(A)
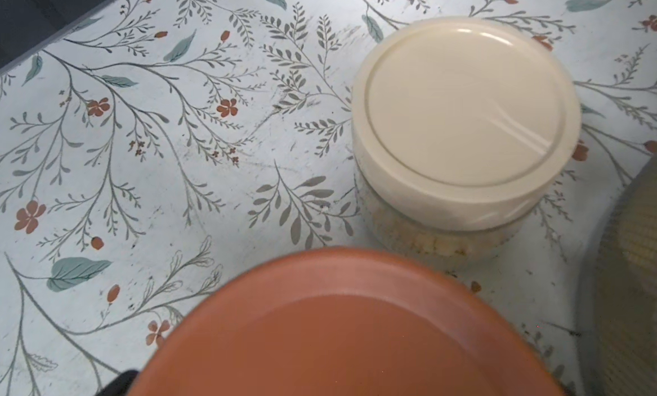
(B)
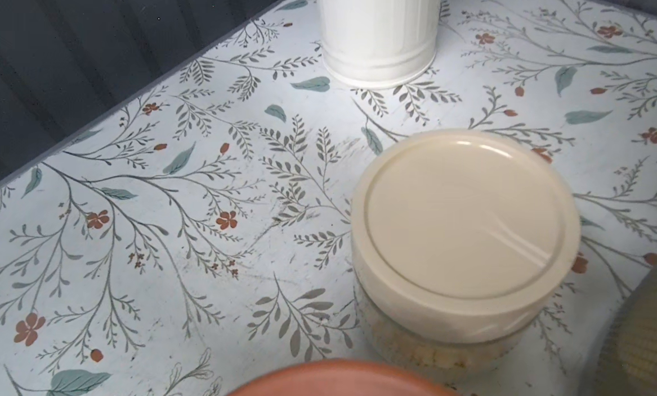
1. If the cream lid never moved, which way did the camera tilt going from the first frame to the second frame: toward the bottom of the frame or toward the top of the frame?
Toward the top of the frame
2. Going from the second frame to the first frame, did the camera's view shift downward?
Yes
